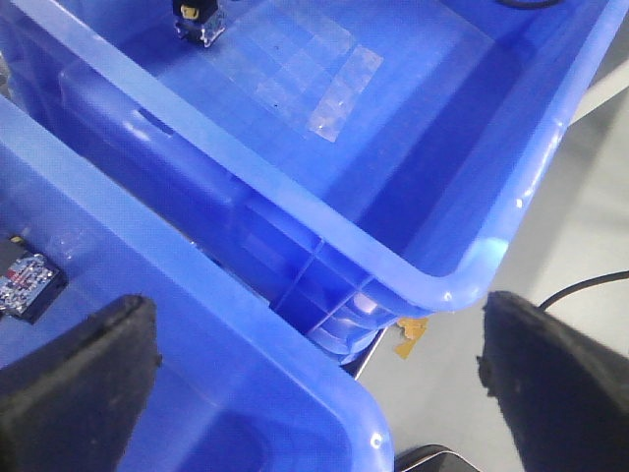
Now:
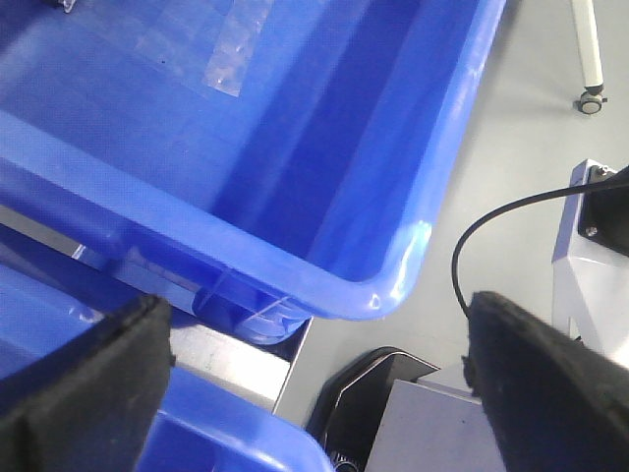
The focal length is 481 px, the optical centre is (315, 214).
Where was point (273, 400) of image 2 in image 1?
hidden
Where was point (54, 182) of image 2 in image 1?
[197, 147]
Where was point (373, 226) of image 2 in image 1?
[450, 246]
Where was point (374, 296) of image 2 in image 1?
[447, 294]
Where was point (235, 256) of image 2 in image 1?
[327, 231]
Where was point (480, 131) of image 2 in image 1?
[562, 235]
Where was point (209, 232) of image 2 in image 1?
[309, 208]
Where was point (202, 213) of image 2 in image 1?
[306, 192]
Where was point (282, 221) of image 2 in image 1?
hidden
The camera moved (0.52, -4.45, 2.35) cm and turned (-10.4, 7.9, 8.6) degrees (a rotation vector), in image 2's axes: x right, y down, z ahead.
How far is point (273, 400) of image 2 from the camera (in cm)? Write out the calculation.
Match in image 1: hidden, so can't triangulate
Depth ≈ 29.2 cm
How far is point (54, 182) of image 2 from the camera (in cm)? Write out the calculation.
Match in image 1: (197, 147)
Lens distortion: small
With the camera's turn undone = (197, 147) rotated by (10.4, -7.9, -8.6) degrees = (101, 75)
Shift in y = 75 − 182 = -107 px
Pixels from centre = 75 − 214 = -139 px
Depth = (focal length × move down − pixels from centre × move ahead) / shift = (481 × (-4.45) − (-139) × 2.35) / (-107) = (-2140.45 − (-326.65)) / (-107) = -1813.8 / (-107) = 17.0 cm
